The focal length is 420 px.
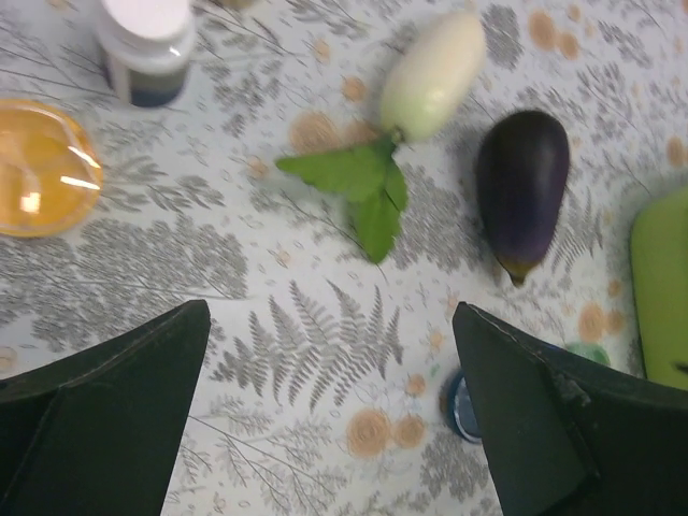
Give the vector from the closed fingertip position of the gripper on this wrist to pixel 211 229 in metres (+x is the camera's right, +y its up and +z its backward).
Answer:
(-0.084, 0.040, -0.140)

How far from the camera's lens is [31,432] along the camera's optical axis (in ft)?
0.214

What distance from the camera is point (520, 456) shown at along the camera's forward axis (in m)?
0.097

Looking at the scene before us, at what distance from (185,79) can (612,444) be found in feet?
0.917

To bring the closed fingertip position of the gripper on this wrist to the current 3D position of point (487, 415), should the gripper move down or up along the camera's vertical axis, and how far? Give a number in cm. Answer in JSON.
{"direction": "down", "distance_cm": 2.5}

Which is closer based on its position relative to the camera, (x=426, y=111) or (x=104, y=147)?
(x=104, y=147)

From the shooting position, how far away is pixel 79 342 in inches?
10.08

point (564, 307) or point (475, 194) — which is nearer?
point (475, 194)

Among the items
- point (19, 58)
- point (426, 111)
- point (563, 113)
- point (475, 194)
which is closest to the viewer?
point (19, 58)

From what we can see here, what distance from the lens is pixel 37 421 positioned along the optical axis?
6.6 cm

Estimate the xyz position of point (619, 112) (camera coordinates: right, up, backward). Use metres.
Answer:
(0.328, 0.172, -0.480)

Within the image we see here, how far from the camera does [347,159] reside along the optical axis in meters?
0.295

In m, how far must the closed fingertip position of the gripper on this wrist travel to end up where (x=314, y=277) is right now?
0.173

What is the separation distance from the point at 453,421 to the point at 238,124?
0.993 feet

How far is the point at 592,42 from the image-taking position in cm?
46.0

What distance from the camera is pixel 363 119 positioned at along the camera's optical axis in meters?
0.340

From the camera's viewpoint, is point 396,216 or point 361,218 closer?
point 361,218

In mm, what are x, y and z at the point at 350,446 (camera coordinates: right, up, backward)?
(12, -147, -335)

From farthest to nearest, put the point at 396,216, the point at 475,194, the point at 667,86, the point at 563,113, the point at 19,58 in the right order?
1. the point at 667,86
2. the point at 563,113
3. the point at 475,194
4. the point at 396,216
5. the point at 19,58

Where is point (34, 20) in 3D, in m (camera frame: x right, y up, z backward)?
(-0.178, 0.142, -0.247)

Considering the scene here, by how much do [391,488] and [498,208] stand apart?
0.251 m

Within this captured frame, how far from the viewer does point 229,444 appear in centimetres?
29.5

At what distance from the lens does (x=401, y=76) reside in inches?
12.18

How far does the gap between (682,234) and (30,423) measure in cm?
53.4

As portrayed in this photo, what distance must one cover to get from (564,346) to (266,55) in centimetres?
40.2

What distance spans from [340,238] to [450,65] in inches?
6.01

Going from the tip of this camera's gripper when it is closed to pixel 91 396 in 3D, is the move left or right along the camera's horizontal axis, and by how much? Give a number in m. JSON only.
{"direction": "left", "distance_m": 0.046}
